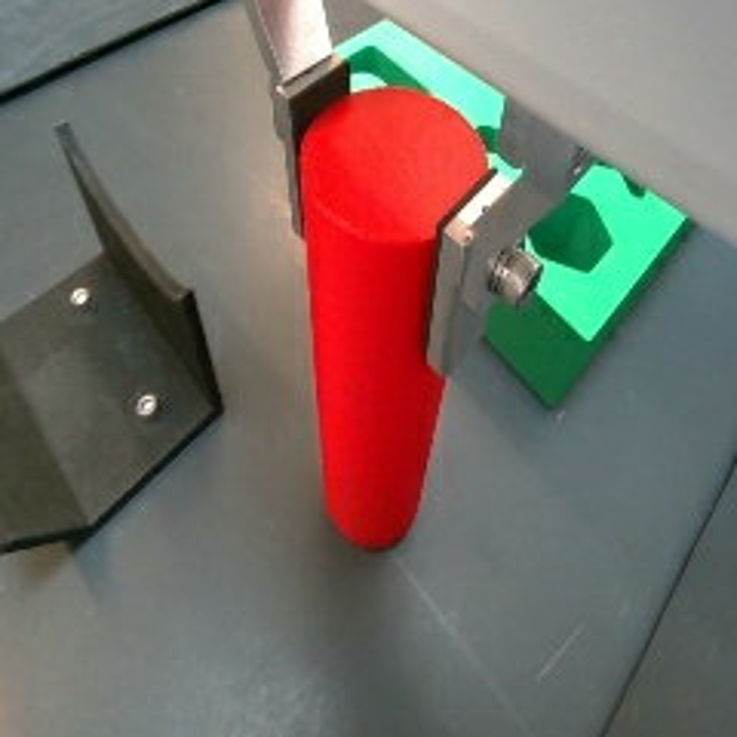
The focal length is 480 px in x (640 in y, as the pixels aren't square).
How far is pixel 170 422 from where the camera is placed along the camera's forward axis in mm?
251

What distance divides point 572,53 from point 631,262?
22.9 centimetres

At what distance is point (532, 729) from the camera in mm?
207

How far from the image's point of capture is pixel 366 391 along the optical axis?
0.16m

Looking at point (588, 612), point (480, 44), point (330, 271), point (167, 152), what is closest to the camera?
point (480, 44)

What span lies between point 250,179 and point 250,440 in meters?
0.16

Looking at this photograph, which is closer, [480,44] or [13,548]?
[480,44]

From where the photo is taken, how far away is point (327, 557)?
0.23 m

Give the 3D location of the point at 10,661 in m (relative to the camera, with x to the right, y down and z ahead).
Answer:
(-0.155, 0.096, 0.204)

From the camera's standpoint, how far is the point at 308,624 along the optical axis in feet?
0.72

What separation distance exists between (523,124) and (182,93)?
361mm

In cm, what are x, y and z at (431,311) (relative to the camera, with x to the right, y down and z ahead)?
(1.8, -1.3, 14.1)

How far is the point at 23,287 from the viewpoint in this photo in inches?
11.43

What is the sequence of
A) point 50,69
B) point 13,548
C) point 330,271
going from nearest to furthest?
point 330,271 < point 13,548 < point 50,69

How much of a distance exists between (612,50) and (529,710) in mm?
210

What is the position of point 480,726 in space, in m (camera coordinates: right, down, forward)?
(0.048, 0.116, 0.206)

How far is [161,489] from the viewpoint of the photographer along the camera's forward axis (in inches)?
9.50

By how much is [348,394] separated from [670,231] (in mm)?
222

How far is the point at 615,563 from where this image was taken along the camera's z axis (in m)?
0.24

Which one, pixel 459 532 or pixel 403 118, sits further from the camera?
pixel 459 532

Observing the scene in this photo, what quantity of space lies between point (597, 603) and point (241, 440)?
0.620ft

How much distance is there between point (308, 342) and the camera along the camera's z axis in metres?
0.29
